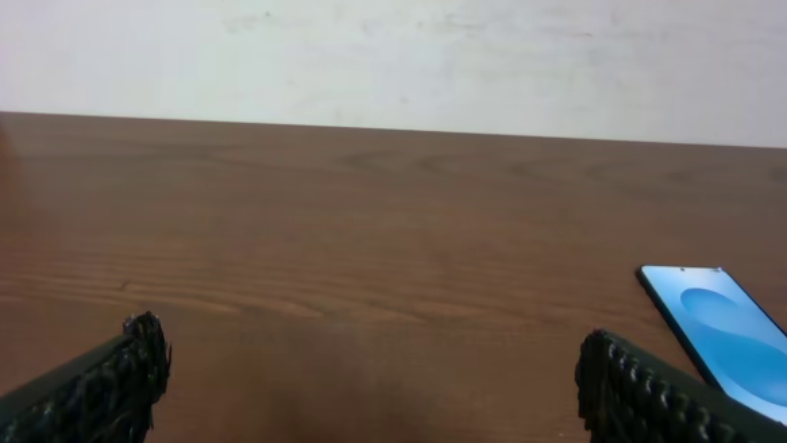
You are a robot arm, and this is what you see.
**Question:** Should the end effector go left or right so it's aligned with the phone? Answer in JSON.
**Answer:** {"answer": "right"}

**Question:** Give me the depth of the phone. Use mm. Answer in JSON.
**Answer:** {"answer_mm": 297}

